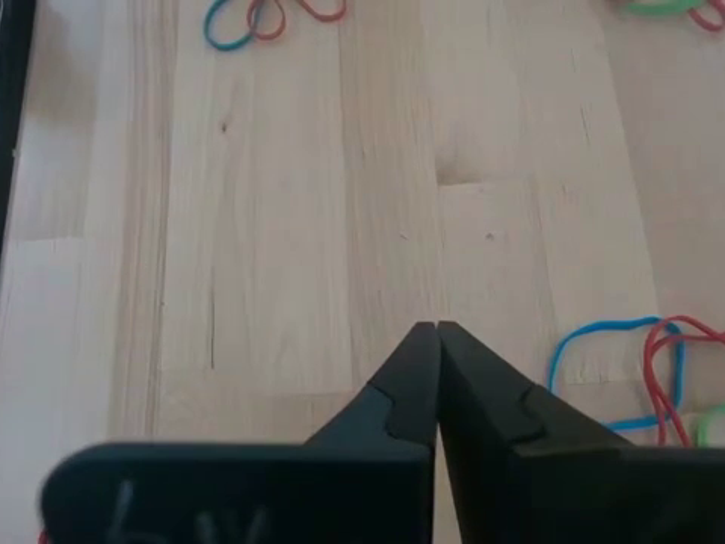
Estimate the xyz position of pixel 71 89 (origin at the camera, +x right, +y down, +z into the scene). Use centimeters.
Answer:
(-16.6, -10.4, 28.6)

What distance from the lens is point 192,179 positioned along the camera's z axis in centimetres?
26.0

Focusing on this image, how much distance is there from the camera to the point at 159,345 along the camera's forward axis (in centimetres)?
24.0

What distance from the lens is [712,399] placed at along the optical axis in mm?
201

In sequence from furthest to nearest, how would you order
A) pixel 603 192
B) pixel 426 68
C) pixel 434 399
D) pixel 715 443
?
1. pixel 426 68
2. pixel 603 192
3. pixel 715 443
4. pixel 434 399

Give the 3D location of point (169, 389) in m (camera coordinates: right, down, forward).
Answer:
(-0.090, 0.055, 0.233)

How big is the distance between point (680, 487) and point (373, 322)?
19.6 cm

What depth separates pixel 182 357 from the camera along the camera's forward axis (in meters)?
0.237

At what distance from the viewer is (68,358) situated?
0.801 ft

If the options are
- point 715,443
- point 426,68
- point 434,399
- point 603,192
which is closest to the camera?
point 434,399

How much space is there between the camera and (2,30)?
0.286m

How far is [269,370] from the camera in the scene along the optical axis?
229 mm

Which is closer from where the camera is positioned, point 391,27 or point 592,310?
point 592,310

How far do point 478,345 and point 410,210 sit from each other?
0.156 m

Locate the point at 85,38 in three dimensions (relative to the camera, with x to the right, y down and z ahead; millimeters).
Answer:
(-163, -137, 294)

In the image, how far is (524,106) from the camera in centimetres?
24.6

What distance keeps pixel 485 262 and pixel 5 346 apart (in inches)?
9.45

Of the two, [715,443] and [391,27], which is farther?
[391,27]

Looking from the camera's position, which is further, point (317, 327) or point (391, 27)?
point (391, 27)

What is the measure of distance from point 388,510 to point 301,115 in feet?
0.818

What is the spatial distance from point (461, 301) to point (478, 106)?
0.102m

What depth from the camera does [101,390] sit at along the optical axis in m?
0.238

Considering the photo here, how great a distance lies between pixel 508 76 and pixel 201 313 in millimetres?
196
